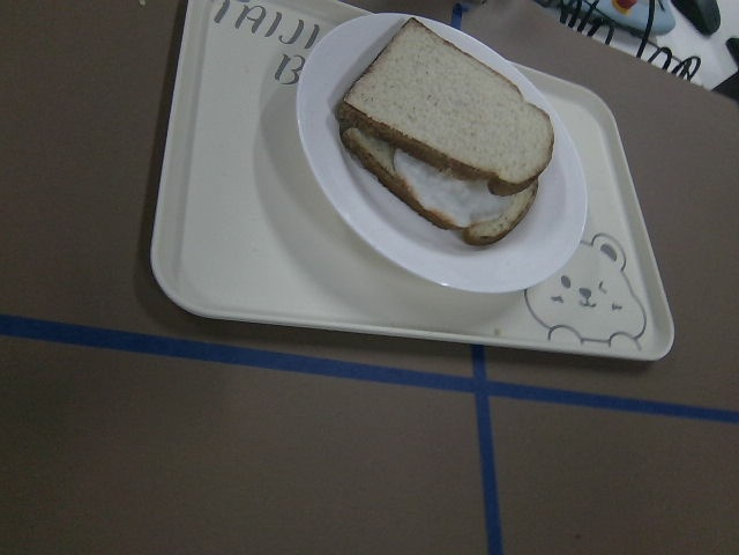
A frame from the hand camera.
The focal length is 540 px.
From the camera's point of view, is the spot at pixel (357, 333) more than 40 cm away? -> nope
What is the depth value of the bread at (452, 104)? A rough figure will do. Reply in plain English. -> By my estimate, the bread at (452, 104) is 37 cm from the camera.
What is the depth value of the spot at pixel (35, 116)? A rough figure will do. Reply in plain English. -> In this image, the depth of the spot at pixel (35, 116) is roughly 30 cm.
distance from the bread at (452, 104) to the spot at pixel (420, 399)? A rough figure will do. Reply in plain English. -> The actual distance between the bread at (452, 104) and the spot at pixel (420, 399) is close to 20 cm.
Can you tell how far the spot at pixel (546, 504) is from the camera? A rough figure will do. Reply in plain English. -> The spot at pixel (546, 504) has a depth from the camera of 33 cm.
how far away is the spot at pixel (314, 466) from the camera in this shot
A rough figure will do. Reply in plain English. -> In this image, the depth of the spot at pixel (314, 466) is roughly 29 cm.
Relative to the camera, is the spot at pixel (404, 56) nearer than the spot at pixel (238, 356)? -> nope
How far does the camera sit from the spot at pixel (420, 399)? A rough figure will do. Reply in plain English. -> The range from the camera to the spot at pixel (420, 399) is 33 cm.
